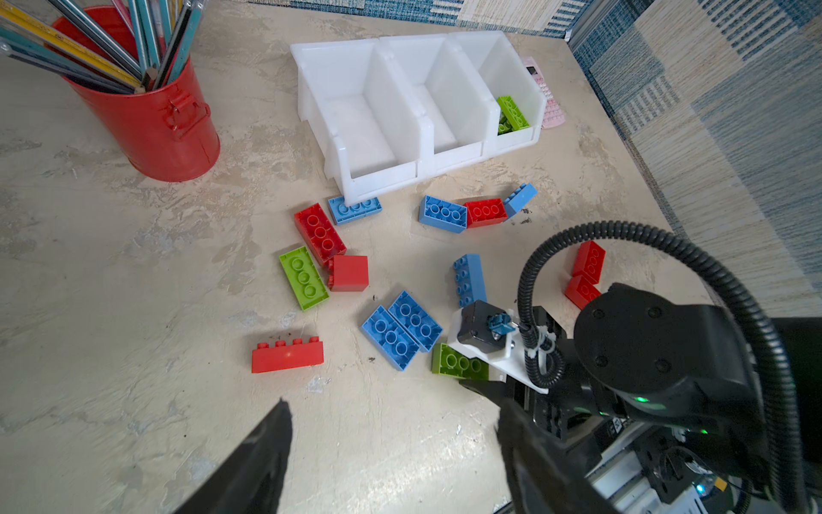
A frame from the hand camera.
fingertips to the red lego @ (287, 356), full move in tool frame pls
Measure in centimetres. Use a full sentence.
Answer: It's 9.8 centimetres left, 11.8 centimetres down and 13.9 centimetres forward in the gripper's frame.
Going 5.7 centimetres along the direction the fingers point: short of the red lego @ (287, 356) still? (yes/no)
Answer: yes
